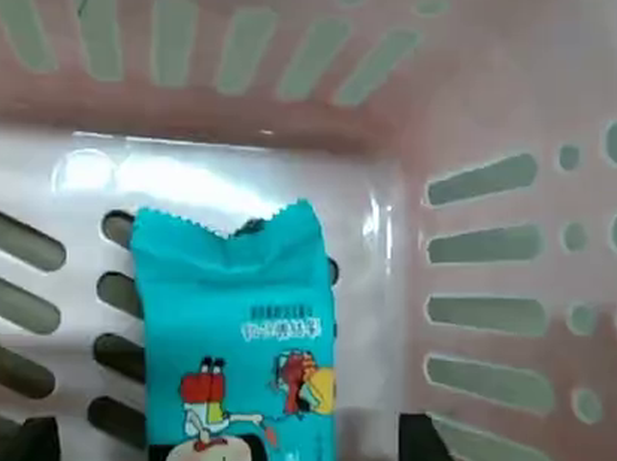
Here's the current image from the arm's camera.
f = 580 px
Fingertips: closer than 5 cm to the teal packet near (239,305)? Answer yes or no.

yes

